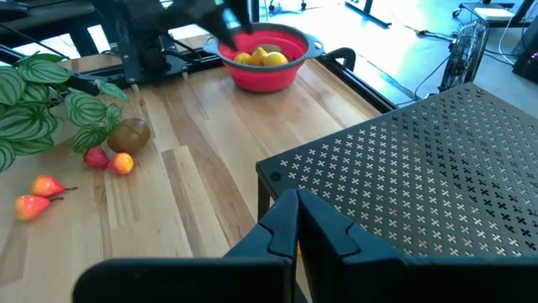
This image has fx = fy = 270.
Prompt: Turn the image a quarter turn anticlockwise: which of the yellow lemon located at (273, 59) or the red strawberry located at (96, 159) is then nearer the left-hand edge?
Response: the yellow lemon

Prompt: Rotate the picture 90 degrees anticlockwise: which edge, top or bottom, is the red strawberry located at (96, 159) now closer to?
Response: bottom

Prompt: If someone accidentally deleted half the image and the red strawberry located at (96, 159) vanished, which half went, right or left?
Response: left

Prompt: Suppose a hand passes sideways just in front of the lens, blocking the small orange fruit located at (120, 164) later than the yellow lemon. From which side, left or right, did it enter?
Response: right

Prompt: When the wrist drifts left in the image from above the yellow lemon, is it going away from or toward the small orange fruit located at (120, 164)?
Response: toward

